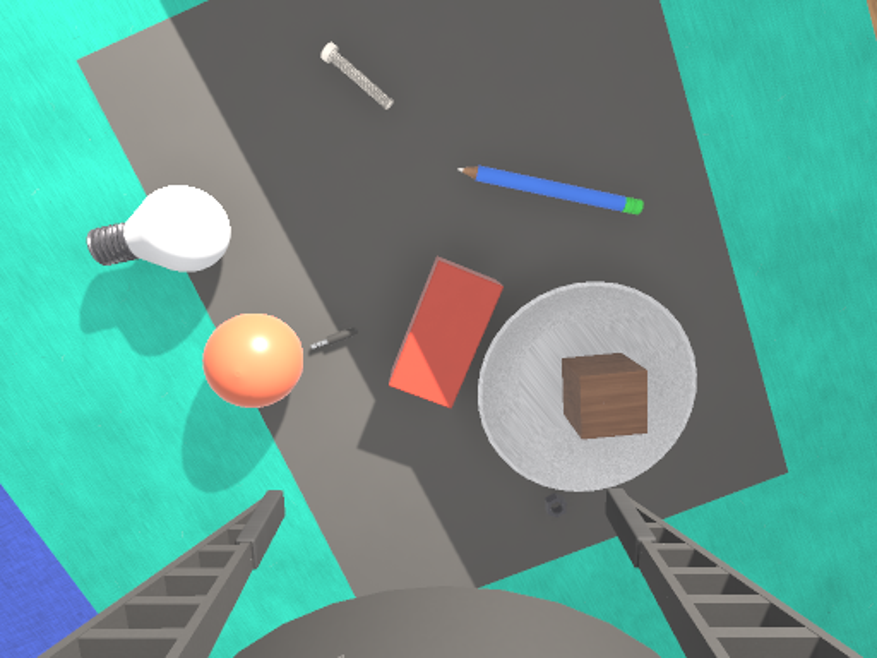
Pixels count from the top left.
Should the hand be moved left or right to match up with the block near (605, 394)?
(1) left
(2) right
2
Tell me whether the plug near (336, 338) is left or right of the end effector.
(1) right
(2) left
2
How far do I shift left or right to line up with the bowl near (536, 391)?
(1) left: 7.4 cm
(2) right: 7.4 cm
2
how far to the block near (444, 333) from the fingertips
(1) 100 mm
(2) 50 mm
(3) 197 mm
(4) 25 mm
3
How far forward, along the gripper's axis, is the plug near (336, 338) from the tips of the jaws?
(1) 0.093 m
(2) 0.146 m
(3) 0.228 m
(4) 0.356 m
3
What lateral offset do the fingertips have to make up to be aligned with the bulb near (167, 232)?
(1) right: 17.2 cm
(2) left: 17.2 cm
2
